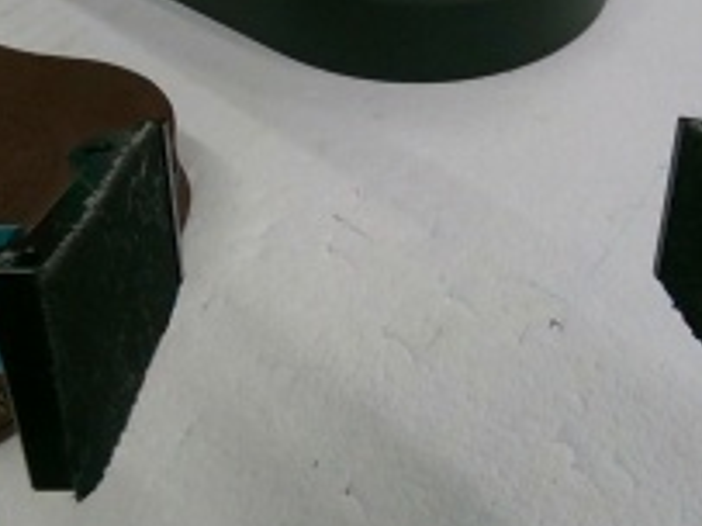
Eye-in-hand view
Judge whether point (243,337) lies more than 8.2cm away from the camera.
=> yep
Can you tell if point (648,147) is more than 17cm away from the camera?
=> yep
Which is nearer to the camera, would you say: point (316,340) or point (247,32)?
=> point (316,340)
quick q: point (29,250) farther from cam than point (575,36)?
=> nope
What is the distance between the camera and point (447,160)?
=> 21.6cm
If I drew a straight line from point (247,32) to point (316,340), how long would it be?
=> 12.5cm
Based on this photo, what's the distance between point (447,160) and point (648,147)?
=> 5.9cm
